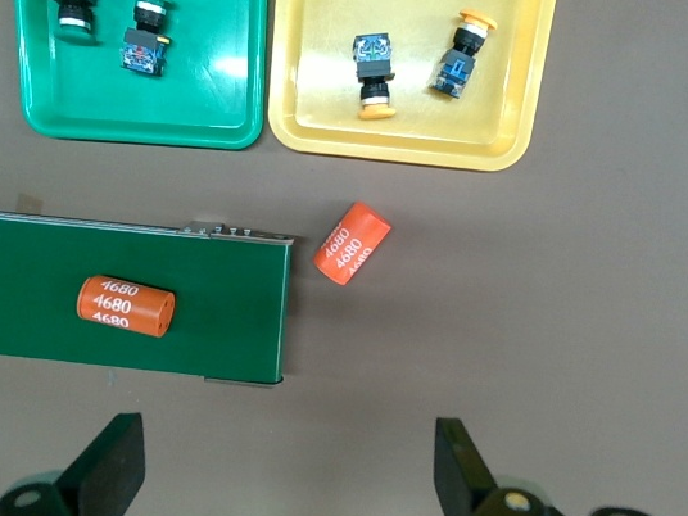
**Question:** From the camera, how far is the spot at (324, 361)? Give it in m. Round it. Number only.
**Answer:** 0.59

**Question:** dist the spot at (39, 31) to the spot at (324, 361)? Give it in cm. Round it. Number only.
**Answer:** 47

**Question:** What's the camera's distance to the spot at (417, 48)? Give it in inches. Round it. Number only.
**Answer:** 20

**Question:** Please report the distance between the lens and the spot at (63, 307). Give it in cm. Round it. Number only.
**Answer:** 50

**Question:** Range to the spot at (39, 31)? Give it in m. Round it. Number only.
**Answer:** 0.49

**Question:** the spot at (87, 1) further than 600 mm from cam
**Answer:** no

